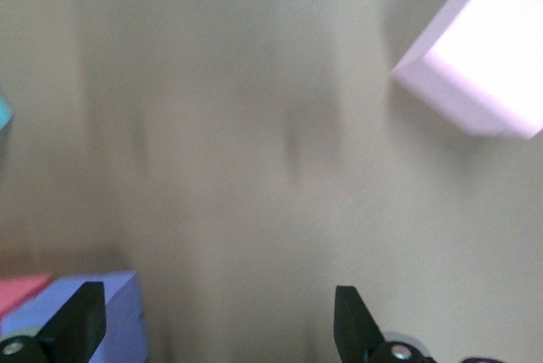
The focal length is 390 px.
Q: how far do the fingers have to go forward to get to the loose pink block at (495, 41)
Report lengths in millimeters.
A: About 14 millimeters, forward only.
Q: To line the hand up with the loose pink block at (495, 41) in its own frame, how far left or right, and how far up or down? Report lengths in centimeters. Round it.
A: You'd move 12 centimeters to the right and 11 centimeters up.
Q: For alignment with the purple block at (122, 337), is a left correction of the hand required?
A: yes
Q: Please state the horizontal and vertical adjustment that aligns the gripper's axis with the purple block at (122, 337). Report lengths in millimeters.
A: The sideways and vertical offset from the gripper's axis to the purple block at (122, 337) is 65 millimeters to the left and 54 millimeters down.
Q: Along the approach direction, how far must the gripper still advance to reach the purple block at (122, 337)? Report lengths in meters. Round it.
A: 0.07 meters or so.
